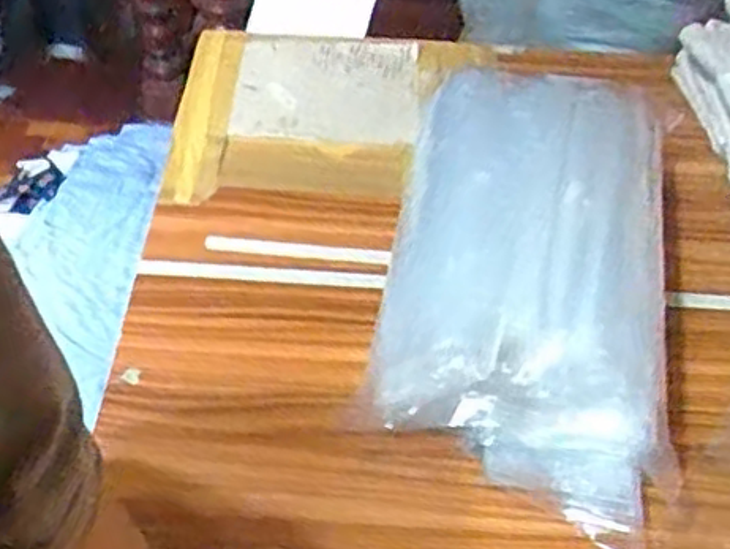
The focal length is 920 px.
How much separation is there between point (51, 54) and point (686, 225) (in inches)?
75.66

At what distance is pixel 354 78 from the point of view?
78.4 centimetres

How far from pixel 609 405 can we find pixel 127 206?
2.388 ft

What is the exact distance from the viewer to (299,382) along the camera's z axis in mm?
589

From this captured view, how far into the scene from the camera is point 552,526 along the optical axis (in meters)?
0.527

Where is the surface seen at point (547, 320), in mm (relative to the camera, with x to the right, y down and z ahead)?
(104, 26, 523)

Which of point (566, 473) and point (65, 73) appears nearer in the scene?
point (566, 473)

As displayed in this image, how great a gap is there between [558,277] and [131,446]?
27.4 cm

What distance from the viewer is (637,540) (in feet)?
1.705

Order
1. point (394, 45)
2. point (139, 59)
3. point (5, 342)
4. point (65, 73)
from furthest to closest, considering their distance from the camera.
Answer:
point (65, 73), point (139, 59), point (394, 45), point (5, 342)

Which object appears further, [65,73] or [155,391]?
[65,73]

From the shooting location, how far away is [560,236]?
56.0 centimetres

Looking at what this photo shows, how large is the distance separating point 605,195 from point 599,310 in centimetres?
9.1

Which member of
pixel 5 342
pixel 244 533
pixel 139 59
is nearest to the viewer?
pixel 5 342

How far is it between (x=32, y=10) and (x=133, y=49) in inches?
15.74

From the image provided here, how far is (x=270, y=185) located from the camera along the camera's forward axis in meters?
0.704

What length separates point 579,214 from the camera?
57.1 cm

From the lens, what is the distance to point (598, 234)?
55.8cm

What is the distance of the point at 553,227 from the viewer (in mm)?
566

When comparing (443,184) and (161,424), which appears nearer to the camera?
(161,424)

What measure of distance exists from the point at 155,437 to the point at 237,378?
0.212 feet

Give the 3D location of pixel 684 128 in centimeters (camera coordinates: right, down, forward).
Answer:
(26.1, -11.9, 75.2)

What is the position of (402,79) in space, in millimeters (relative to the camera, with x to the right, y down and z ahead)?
(31, -164, 776)
